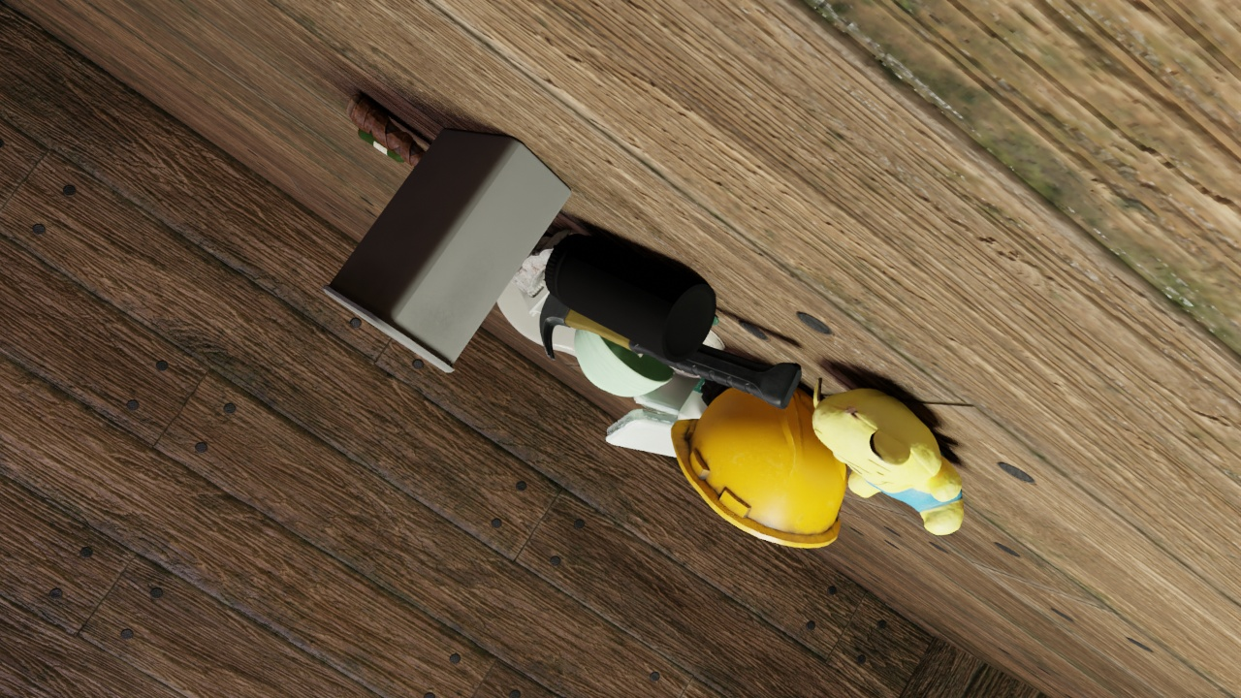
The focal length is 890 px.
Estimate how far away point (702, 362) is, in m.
0.966
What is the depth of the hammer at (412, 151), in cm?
107.2
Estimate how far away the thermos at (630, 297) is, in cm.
95.8
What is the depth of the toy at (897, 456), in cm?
89.7
